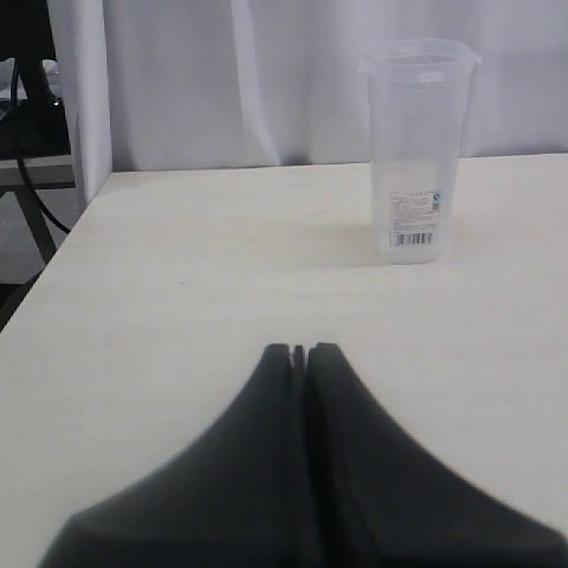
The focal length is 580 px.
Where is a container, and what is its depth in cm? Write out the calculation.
Location: (418, 147)
Opposite edges: (390, 261), (427, 38)
Apparent span = √((427 − 390)² + (261 − 38)²) = 226 px
True span ≈ 18.5 cm
Distance = focal length × true span ÷ apparent span = 580 × 18.5 ÷ 226 = 47.5 cm
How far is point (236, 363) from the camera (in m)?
0.404
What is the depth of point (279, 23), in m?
0.595
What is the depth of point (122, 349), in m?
0.423
